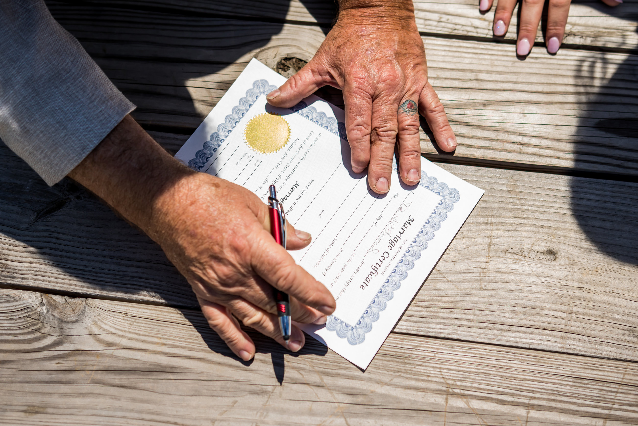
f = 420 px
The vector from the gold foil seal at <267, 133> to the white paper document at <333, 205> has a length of 4.1 inches.
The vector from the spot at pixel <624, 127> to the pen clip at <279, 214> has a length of 14.9 inches.
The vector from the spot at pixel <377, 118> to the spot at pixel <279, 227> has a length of 5.9 inches.
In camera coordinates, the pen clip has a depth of 15.0 inches.
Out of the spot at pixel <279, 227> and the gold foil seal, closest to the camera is the spot at pixel <279, 227>.
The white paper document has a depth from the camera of 16.4 inches.
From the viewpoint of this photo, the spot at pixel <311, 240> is 16.0 inches away.
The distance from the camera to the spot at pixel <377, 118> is 16.5 inches.
